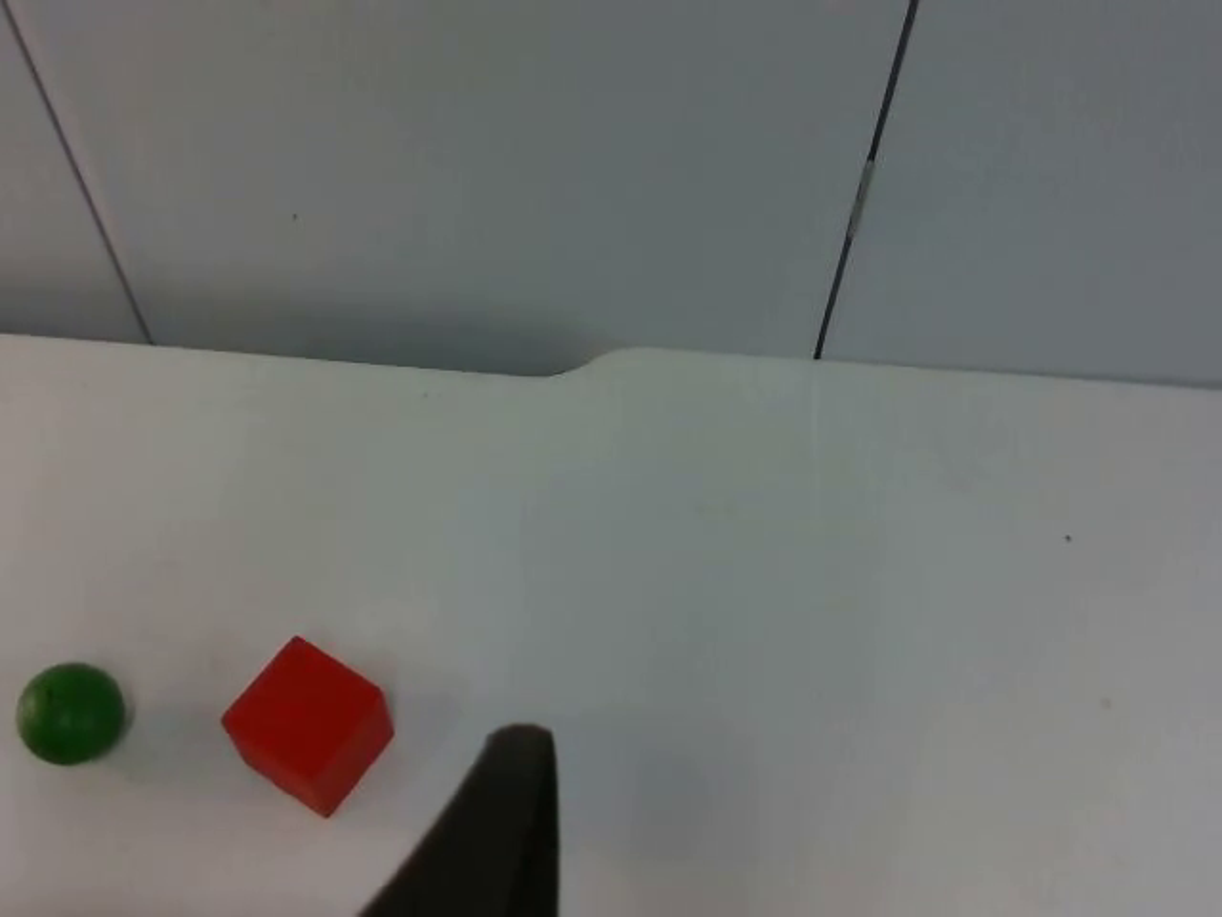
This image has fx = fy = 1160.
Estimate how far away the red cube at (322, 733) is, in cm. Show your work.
Actual size ≈ 6.3 cm
Edge pixels: (255, 680), (367, 769)
Size in the image = √((367 − 255)² + (769 − 680)²) = 143 px
Depth = focal length × actual size / size in the image = 1160 × 6.3 / 143 = 51.1 cm
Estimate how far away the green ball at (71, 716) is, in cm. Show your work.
Actual size ≈ 4.2 cm
Edge pixels: (71, 663), (71, 763)
Size in the image = 763 − 663 = 100 px
Depth = focal length × actual size / size in the image = 1160 × 4.2 / 100 = 48.7 cm
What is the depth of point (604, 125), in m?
0.542
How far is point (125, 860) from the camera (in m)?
0.498
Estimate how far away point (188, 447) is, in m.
0.625
